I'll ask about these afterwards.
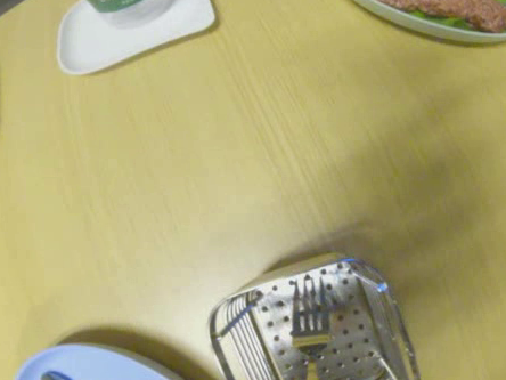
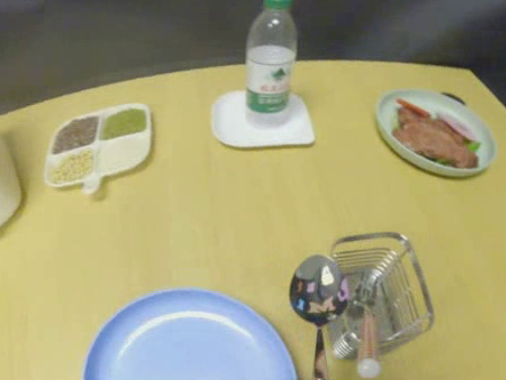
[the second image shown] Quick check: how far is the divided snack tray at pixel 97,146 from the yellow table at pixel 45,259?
Around 18.8 cm.
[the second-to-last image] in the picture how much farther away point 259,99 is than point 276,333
Around 4.4 cm.
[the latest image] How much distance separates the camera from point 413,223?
Around 42.6 cm.
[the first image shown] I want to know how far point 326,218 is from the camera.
Around 23.7 cm.
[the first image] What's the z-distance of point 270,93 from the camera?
Around 26.4 cm.
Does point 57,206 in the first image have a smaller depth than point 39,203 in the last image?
Yes.
